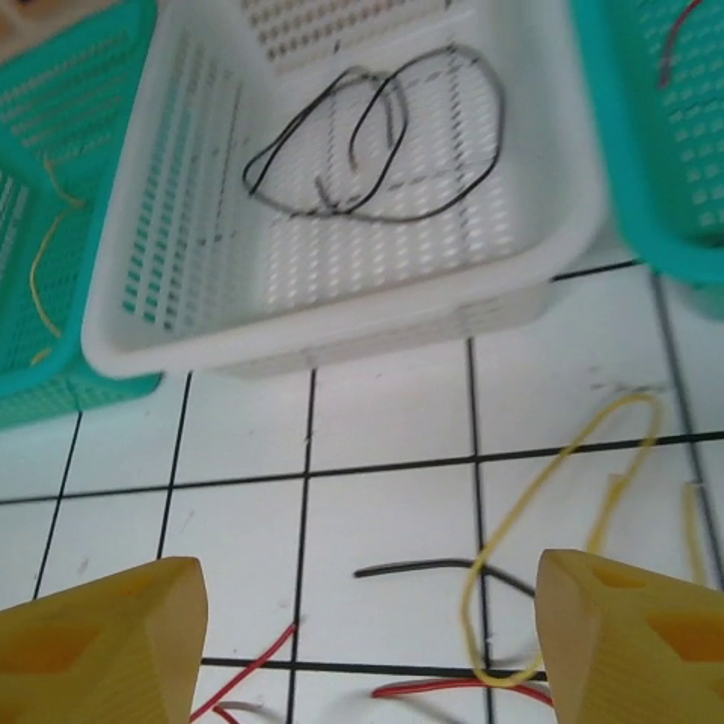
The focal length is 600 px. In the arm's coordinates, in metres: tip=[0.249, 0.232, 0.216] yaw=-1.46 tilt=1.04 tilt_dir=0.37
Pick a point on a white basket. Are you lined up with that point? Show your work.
White basket: at (325, 325)
Going straight down, the gripper lands at: (565, 662)
Gap right in the image: about -0.059 m
Gap up in the image: about 0.126 m
Image right, in the arm's axes = (cos(yaw), sin(yaw)) = (cos(-1.46), sin(-1.46)) = (0.111, -0.994)
Image up, in the arm's axes = (-sin(yaw), cos(yaw)) = (0.994, 0.111)
Move = gap right * image right + gap up * image up = -0.059 * (0.111, -0.994) + 0.126 * (0.994, 0.111) = (0.119, 0.073) m
Goal = tip + move = (0.249, 0.232) + (0.119, 0.073) = (0.368, 0.305) m
Distance to move = sqrt(0.119^2 + 0.073^2) = 0.140 m
Lined up (within 0.02 m)? 0.140 >= 0.02, so no
